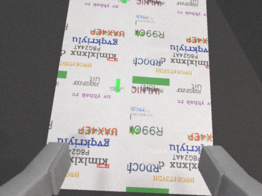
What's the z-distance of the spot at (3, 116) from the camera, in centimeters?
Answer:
22
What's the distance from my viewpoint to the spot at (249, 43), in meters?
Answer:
1.05
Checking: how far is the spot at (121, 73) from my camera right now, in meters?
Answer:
0.24
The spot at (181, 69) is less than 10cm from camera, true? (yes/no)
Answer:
No.
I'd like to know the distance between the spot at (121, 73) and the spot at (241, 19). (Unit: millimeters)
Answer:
1194
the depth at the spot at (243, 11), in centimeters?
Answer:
110
